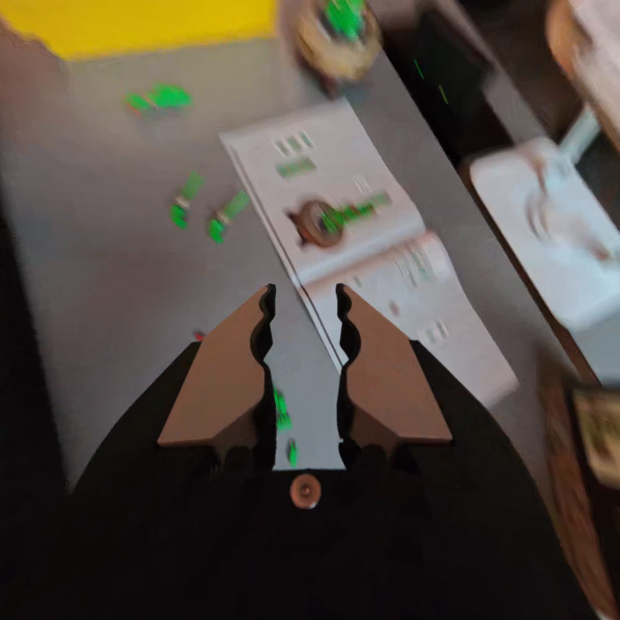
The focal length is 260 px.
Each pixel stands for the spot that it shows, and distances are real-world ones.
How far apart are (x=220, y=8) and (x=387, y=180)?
285 millimetres

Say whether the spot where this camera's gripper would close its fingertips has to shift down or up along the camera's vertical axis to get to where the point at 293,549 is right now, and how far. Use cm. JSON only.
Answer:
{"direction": "down", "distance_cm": 5.3}

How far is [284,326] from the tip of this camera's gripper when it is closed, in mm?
118

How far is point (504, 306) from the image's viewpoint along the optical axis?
0.305 meters

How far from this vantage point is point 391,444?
0.208 ft

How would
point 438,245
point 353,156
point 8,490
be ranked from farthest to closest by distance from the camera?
point 353,156, point 438,245, point 8,490

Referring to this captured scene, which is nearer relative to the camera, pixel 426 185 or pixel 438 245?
pixel 438 245

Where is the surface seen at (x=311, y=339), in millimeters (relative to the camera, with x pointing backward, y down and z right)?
(-266, 30, 2)

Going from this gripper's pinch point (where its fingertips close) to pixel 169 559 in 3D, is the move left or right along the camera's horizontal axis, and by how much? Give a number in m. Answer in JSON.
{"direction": "left", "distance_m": 0.021}

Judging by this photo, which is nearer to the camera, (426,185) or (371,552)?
(371,552)

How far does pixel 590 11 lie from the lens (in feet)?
0.668

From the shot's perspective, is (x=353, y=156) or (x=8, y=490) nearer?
(x=8, y=490)

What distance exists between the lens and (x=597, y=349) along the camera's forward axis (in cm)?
30.8

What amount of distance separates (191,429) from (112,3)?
44.8 cm

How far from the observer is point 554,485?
0.849ft

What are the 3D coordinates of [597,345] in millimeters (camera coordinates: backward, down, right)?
(-310, 42, 343)

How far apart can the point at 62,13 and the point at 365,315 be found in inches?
17.48

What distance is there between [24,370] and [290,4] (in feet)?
1.816

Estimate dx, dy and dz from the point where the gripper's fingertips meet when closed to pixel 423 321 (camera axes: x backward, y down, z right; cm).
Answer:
(-13.3, 2.6, 12.7)

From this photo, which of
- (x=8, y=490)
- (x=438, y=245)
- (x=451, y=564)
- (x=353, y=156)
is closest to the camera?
(x=451, y=564)

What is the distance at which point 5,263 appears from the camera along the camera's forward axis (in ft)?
0.769

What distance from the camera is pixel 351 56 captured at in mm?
299

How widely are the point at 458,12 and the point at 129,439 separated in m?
0.680

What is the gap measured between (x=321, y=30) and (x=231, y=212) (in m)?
0.232

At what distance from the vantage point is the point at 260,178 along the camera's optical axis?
301 mm

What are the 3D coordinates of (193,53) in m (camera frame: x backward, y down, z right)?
(-0.330, -0.325, -0.148)

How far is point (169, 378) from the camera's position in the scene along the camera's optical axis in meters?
0.079
